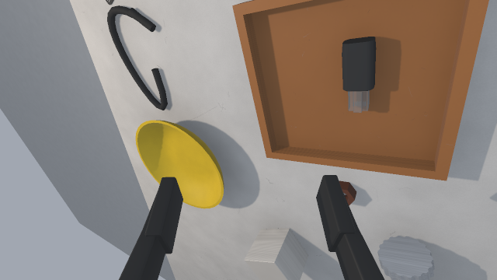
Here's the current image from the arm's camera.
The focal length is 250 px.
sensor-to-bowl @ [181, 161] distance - 12 inches
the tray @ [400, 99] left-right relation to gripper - right
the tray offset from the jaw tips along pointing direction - 2 inches
